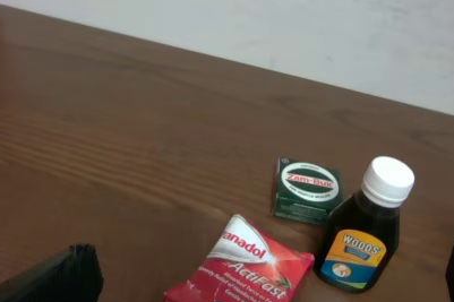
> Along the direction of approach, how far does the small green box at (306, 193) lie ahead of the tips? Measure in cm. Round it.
around 20 cm
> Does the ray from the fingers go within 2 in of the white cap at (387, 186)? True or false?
false
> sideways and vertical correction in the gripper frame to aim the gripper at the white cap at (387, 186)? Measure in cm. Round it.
right 8 cm, then down 6 cm
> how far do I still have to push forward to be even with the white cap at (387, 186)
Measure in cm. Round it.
around 12 cm
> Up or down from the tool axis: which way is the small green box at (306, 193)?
down
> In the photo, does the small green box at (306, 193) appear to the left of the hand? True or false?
false
